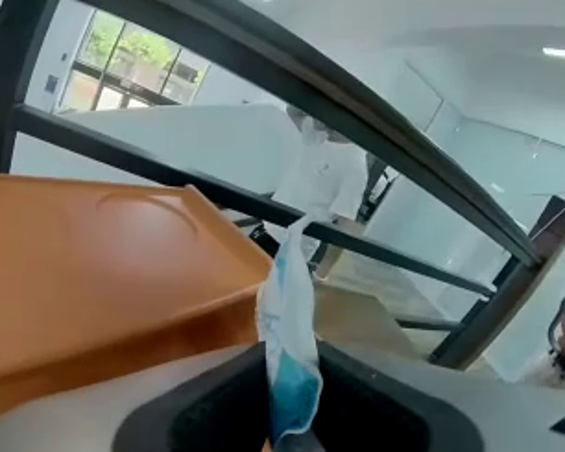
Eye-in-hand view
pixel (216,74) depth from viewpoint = 23 ft
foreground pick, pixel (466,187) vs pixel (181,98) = pixel (466,187)
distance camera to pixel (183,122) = 6 ft
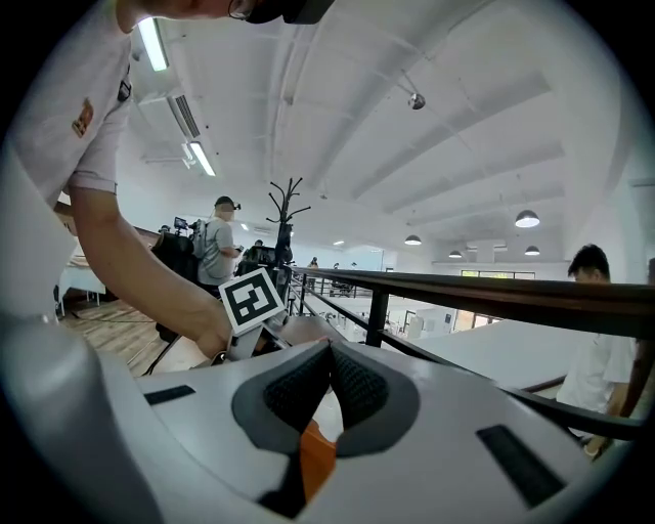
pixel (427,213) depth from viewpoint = 18 ft
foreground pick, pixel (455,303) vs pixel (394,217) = pixel (455,303)
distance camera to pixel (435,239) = 23 ft
